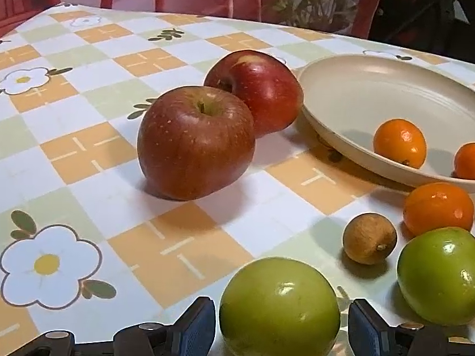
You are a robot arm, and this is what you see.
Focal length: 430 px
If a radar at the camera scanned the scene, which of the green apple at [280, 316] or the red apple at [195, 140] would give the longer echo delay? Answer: the red apple
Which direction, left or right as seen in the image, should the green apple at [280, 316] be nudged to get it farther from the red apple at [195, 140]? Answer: right
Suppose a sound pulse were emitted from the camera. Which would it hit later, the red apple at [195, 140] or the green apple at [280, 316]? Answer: the red apple
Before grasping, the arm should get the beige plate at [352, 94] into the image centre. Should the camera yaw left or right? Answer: right
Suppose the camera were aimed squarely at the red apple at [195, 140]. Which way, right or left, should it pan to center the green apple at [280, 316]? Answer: right
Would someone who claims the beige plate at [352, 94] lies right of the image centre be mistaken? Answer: no
